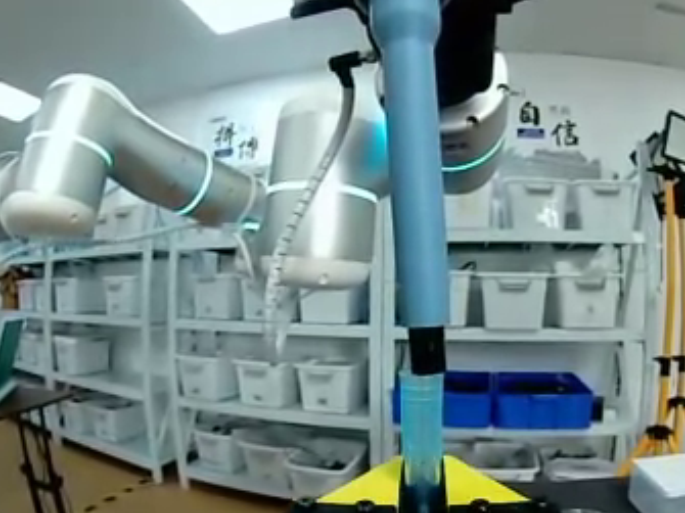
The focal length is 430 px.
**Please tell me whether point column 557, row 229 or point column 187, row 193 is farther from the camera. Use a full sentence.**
Of the pair point column 557, row 229 and point column 187, row 193, the one farther out is point column 557, row 229.

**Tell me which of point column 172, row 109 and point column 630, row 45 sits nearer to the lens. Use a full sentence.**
Measured from the camera, the closer of point column 172, row 109 and point column 630, row 45 is point column 630, row 45.

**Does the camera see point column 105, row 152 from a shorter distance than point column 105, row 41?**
yes

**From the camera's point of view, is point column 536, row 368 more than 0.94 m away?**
yes

